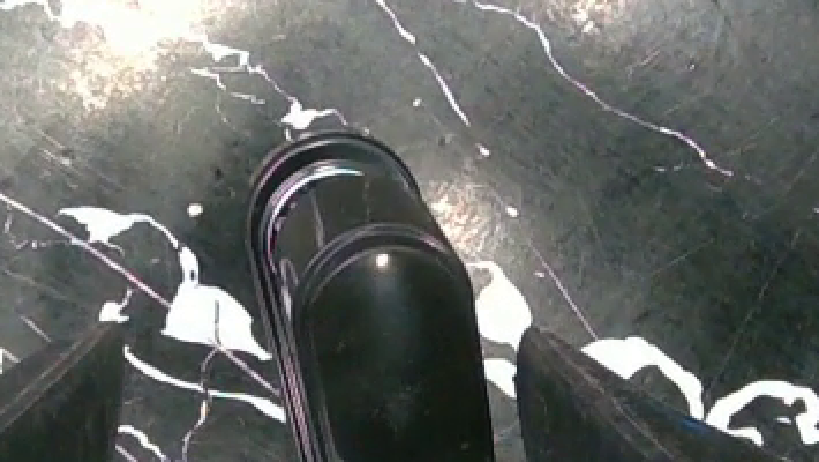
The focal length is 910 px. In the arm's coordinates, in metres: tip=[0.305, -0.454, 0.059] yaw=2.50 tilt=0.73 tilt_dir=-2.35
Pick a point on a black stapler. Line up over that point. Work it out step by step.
Black stapler: at (358, 276)
Spot straight below the gripper: (317, 348)
Error right in the picture ~ 0.003 m
Error up in the picture ~ 0.016 m
Picture right, in the arm's axes = (cos(yaw), sin(yaw)) = (cos(2.50), sin(2.50)) = (-0.801, 0.598)
Picture up, in the arm's axes = (-sin(yaw), cos(yaw)) = (-0.598, -0.801)
Move = error right * picture right + error up * picture up = 0.003 * (-0.801, 0.598) + 0.016 * (-0.598, -0.801) = (-0.012, -0.011) m
New position = tip + move = (0.305, -0.454) + (-0.012, -0.011) = (0.293, -0.465) m
Length of the move = sqrt((-0.012)**2 + (-0.011)**2) = 0.016 m
Already lined up (within 0.02 m)? 0.016 < 0.02, so yes
